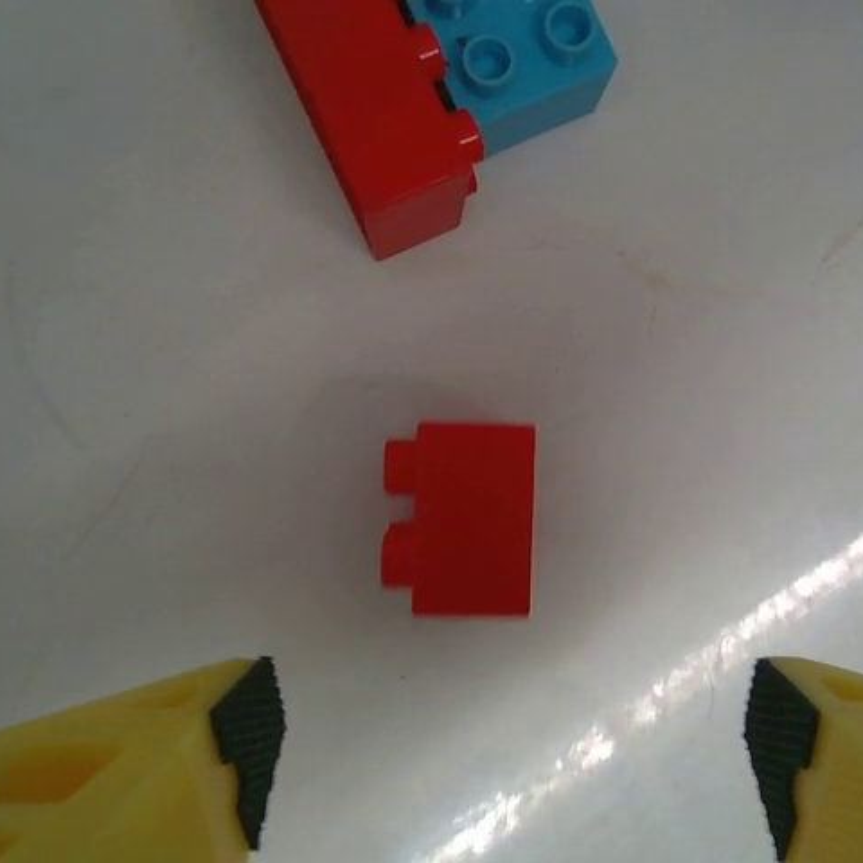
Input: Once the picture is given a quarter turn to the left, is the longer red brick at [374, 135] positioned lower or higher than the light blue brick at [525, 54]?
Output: Lower
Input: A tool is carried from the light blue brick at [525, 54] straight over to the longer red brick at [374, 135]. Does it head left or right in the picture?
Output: Left
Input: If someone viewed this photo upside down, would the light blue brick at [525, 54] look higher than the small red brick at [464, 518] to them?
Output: No
